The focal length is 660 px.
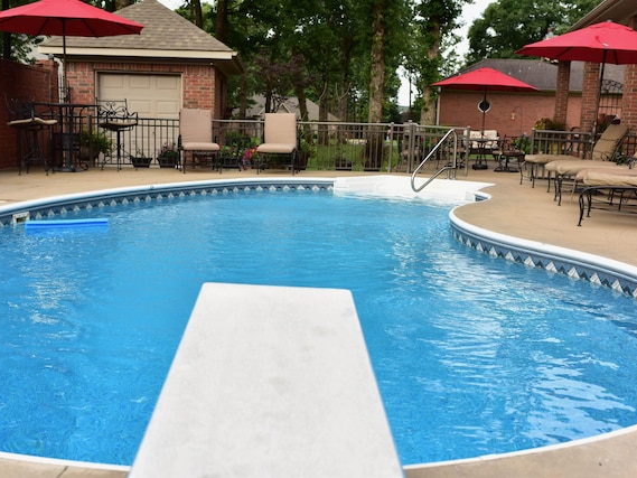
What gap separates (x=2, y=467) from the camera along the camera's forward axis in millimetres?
1875

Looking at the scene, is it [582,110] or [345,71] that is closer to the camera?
[582,110]

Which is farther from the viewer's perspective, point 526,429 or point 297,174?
point 297,174

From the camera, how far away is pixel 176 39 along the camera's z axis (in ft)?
46.2

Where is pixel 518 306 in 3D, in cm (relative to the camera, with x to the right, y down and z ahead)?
(147, 49, 486)

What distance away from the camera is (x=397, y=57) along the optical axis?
112ft

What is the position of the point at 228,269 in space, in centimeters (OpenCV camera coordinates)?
(-77, 26, 569)

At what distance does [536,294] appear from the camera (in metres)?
5.16

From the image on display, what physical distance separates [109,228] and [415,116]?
46.9 m

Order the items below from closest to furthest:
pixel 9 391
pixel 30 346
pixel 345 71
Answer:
pixel 9 391 → pixel 30 346 → pixel 345 71

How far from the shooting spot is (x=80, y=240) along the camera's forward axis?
6673 millimetres

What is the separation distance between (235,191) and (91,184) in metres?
2.44

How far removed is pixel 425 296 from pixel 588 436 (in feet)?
7.31

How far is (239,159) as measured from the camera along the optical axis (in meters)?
13.5

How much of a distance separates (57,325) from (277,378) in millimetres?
2967

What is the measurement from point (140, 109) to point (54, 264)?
9352mm

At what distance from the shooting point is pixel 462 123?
101ft

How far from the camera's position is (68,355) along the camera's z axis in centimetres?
364

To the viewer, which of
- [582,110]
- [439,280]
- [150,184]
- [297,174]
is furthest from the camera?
[582,110]

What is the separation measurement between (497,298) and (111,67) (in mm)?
11414

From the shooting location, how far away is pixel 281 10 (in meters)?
24.1

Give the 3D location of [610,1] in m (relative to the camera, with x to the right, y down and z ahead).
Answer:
(5.40, -4.39, 12.24)

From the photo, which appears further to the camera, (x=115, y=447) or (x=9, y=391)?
(x=9, y=391)
